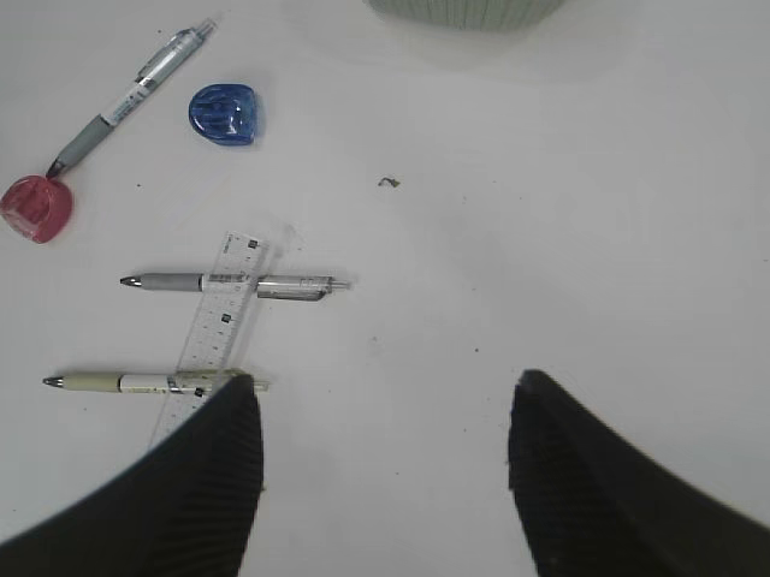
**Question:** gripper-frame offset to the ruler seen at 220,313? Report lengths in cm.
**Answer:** The fingertips will meet the ruler seen at 220,313 after a gripper-frame move of 9.9 cm to the left, 11.1 cm down and 23.4 cm forward.

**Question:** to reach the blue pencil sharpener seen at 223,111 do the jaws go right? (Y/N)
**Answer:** N

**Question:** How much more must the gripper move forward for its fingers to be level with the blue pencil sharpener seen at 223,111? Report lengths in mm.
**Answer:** The blue pencil sharpener seen at 223,111 lies ahead of the gripper tips, along the gripper axis, by 284 mm.

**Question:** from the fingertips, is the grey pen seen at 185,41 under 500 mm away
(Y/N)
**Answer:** Y

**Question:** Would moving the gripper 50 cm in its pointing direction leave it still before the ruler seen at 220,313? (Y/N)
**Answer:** N

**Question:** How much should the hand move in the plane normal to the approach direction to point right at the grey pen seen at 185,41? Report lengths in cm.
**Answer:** In gripper coordinates, pointing the fingers straight at the grey pen seen at 185,41 calls for a shift of 12.1 cm to the left and 4.6 cm up.

